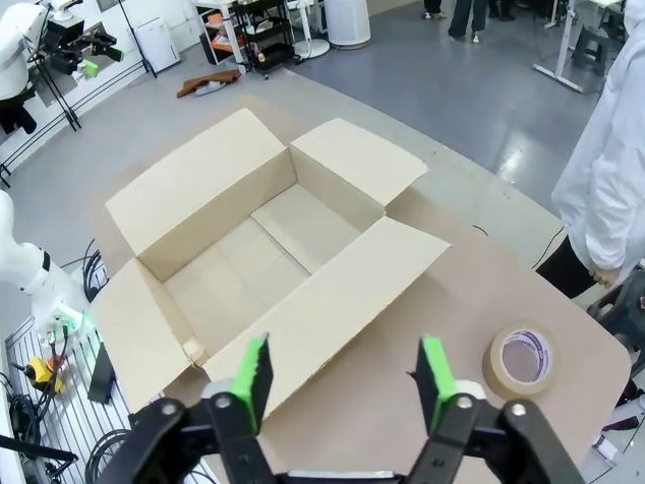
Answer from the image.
Along the viewing direction, how far away is the surface at (x=580, y=87)? Use a full sentence. The surface at (x=580, y=87) appears at a camera distance of 2.28 metres.
Say which is nearer to the lens: the surface at (x=492, y=31) or the box near (x=253, y=252). Use a full sentence. For the surface at (x=492, y=31) versus the box near (x=253, y=252), closer to the camera is the box near (x=253, y=252).
